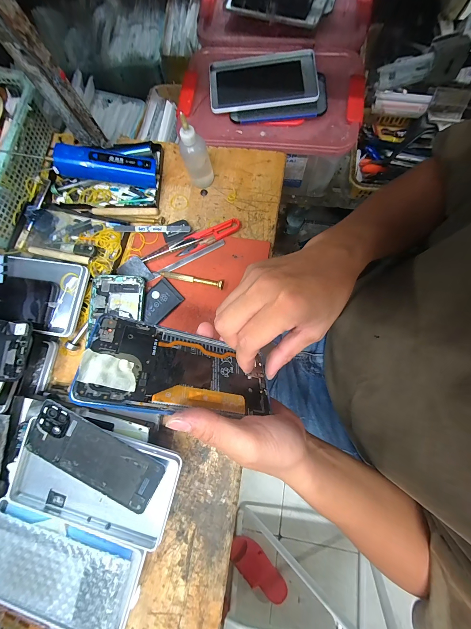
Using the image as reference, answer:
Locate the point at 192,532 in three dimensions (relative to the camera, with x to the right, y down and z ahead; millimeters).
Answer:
(-53, 267, 308)

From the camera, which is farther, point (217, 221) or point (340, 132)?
point (340, 132)

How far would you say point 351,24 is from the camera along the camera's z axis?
433mm

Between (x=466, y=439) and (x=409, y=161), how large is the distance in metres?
0.523

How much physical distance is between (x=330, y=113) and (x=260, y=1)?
0.709 ft

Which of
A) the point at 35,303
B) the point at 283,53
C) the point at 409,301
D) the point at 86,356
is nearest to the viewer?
the point at 86,356

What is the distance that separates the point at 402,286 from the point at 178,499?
0.379 meters

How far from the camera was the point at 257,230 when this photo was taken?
370mm

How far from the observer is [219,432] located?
0.180m

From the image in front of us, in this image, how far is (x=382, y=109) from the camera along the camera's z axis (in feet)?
1.591

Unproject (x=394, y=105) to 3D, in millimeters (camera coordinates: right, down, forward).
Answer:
(299, -391, 469)

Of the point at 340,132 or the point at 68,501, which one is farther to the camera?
the point at 340,132

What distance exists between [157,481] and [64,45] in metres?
0.833

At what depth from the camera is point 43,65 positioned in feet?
0.942

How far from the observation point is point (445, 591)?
0.228m

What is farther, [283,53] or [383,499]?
[283,53]

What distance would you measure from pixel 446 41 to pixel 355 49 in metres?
0.168

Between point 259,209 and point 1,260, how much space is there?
373mm

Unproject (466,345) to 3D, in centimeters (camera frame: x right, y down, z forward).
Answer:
(21.2, 2.9, 23.0)

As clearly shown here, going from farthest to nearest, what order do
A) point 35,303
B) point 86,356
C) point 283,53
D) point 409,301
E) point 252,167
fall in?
point 283,53
point 252,167
point 35,303
point 409,301
point 86,356

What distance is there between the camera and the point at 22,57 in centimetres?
27.6

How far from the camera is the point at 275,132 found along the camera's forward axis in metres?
0.431

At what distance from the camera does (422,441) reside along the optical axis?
0.821 ft
